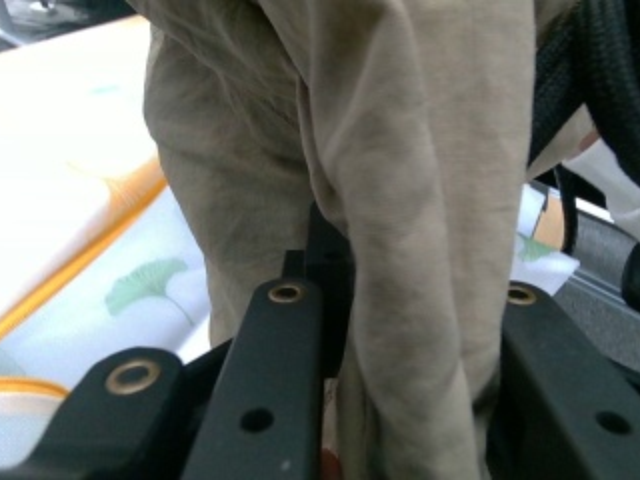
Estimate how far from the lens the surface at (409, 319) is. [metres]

0.057

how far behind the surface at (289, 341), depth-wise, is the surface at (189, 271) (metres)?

0.227

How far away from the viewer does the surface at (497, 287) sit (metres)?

0.063

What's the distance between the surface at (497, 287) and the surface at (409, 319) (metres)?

0.016

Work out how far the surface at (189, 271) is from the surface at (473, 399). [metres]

0.255

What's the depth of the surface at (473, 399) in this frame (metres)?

0.064

